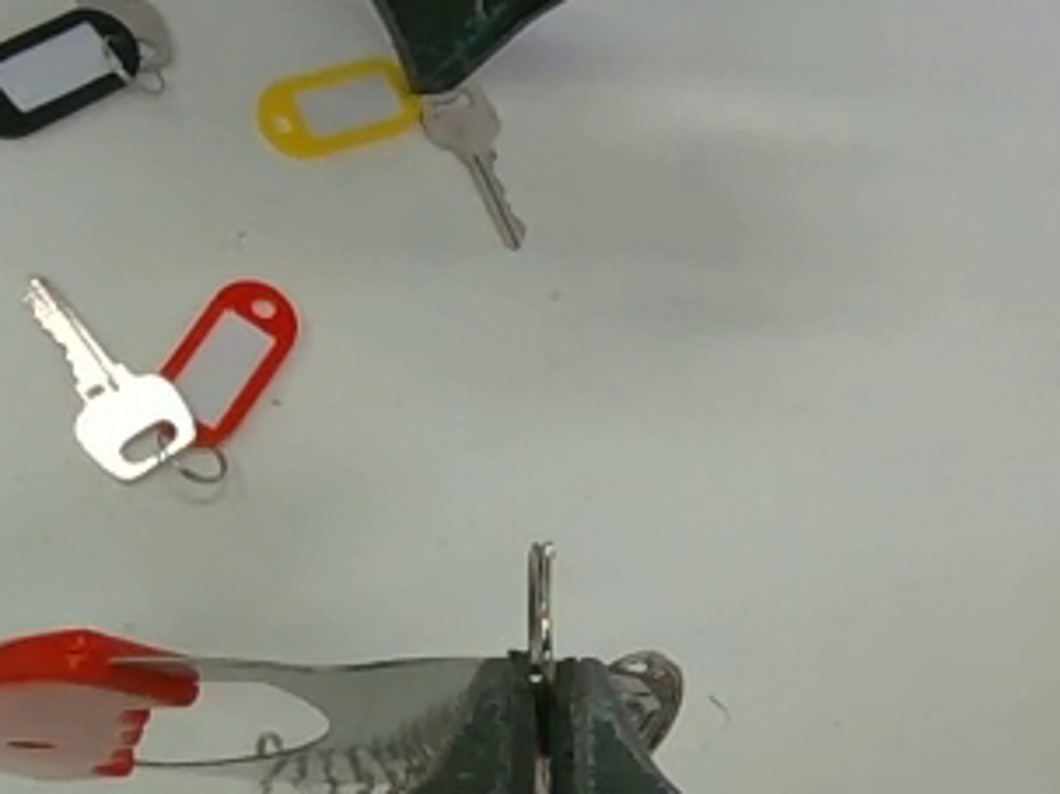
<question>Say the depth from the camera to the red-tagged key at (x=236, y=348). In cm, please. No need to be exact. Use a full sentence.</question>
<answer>Relative to the camera, the red-tagged key at (x=236, y=348) sits at a depth of 33cm.</answer>
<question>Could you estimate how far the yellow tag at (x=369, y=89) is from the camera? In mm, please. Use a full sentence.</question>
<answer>From the viewpoint of this photo, the yellow tag at (x=369, y=89) is 375mm away.</answer>
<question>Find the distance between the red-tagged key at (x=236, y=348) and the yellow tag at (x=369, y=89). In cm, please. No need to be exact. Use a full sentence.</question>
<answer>The direct distance between the red-tagged key at (x=236, y=348) and the yellow tag at (x=369, y=89) works out to 9cm.</answer>
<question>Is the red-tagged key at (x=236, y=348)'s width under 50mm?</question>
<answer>Yes.</answer>
